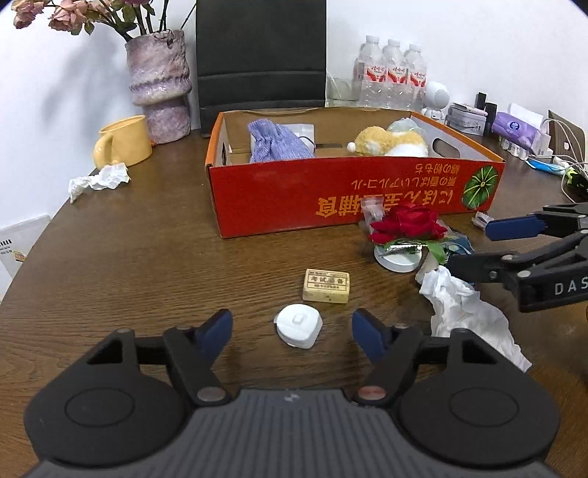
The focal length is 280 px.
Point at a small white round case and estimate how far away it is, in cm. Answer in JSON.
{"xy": [298, 325], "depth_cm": 16.3}
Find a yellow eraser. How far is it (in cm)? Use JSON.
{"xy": [326, 284], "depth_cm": 18.7}
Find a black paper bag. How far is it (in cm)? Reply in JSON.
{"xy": [261, 54], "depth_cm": 43.4}
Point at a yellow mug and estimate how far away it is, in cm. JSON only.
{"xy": [122, 142], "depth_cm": 38.5}
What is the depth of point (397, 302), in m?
0.188
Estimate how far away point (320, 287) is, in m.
0.185
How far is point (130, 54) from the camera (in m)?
0.365
